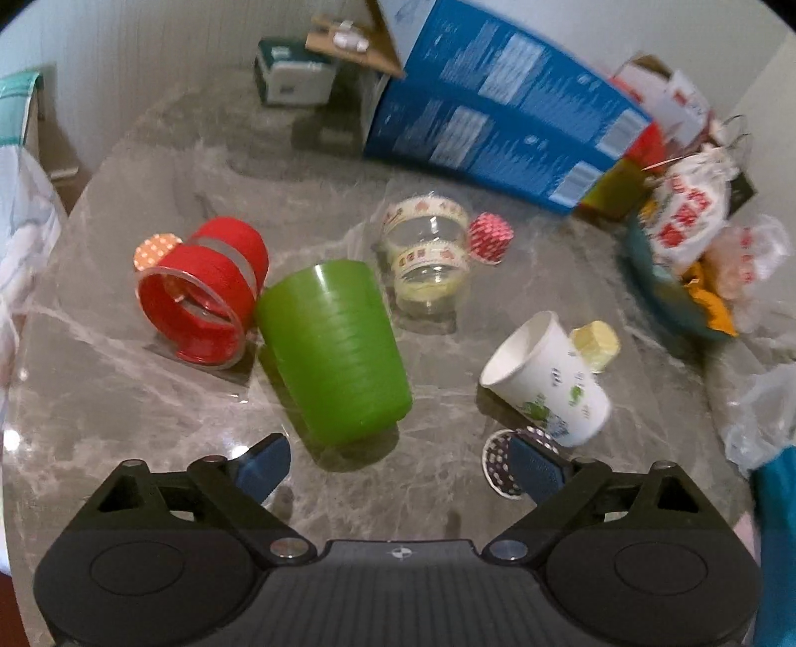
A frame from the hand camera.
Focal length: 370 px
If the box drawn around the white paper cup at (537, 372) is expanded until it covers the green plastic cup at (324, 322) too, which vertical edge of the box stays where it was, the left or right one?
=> Right
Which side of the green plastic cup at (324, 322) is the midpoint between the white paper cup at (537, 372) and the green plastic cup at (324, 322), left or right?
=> Right
